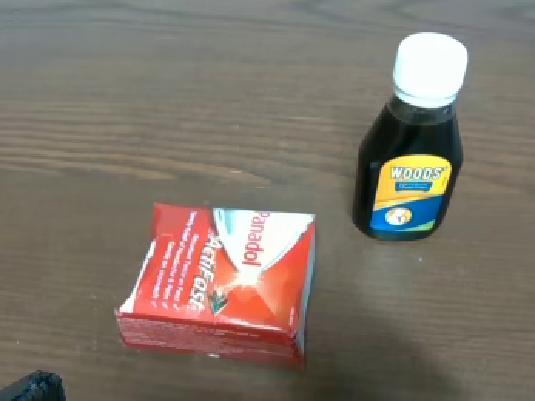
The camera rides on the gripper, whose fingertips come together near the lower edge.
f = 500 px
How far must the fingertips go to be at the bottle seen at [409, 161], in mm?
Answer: 169 mm
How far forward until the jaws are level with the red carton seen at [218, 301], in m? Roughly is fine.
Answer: 0.11 m
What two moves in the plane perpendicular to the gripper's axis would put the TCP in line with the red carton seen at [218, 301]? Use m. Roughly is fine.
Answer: left 0.03 m and down 0.06 m
